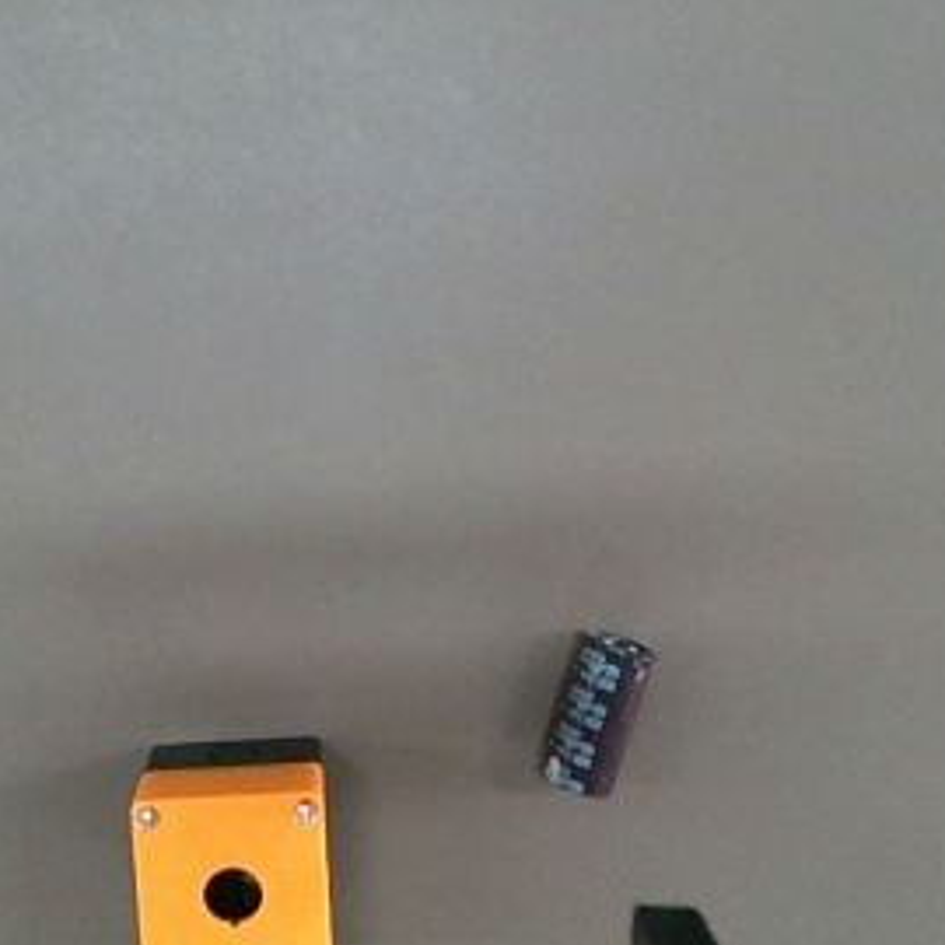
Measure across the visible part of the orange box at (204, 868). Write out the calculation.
Actual size ≈ 7.3 cm
Endpoints: (133, 872), (328, 862)
Size in the image = √((328 - 133)² + (872 - 862)²) = 195 px
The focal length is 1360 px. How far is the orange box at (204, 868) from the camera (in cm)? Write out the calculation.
Distance = focal length × actual size / size in the image = 1360 × 7.3 / 195 = 50.9 cm
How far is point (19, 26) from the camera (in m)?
0.522
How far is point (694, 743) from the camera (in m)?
0.568
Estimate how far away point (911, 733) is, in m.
0.570
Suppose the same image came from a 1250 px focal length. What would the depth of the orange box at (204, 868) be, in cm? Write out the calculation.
Distance = focal length × actual size / size in the image = 1250 × 7.3 / 195 = 46.8 cm
